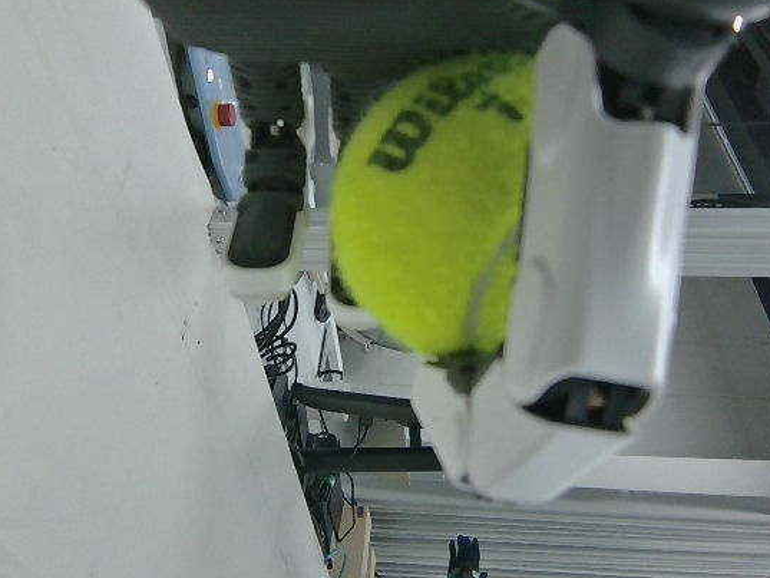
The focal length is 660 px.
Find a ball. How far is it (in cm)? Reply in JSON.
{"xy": [429, 188], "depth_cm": 10.8}
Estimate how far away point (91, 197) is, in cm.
44.5
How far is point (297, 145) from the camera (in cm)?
19.1
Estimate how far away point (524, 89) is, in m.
0.105
